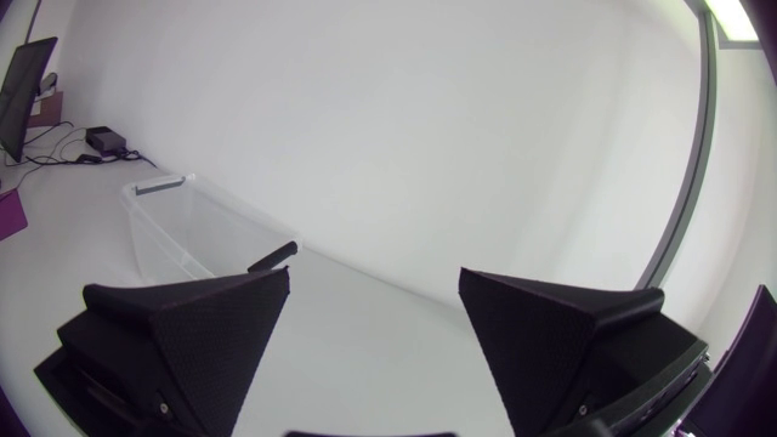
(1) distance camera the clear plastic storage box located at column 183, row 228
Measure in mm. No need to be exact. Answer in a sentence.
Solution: From the viewpoint of this photo, the clear plastic storage box located at column 183, row 228 is 462 mm away.
